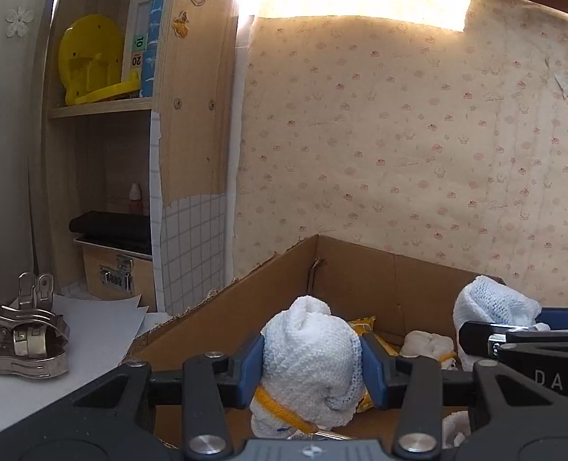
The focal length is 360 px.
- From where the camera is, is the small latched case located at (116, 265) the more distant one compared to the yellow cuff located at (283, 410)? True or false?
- True
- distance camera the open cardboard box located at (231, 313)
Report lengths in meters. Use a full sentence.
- In camera coordinates, the open cardboard box located at (231, 313) has a depth of 0.267m.
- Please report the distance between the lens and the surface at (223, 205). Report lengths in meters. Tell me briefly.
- Measured from the camera, the surface at (223, 205) is 0.456m away.
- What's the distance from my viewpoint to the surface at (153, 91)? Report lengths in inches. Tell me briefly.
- The surface at (153, 91) sits 12.5in from the camera.
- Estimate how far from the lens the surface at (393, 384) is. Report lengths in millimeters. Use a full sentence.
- Looking through the camera, the surface at (393, 384) is about 91mm away.
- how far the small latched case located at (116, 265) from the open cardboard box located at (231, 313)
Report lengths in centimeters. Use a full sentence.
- Measured in 3D, the distance from the small latched case located at (116, 265) to the open cardboard box located at (231, 313) is 23.2cm.
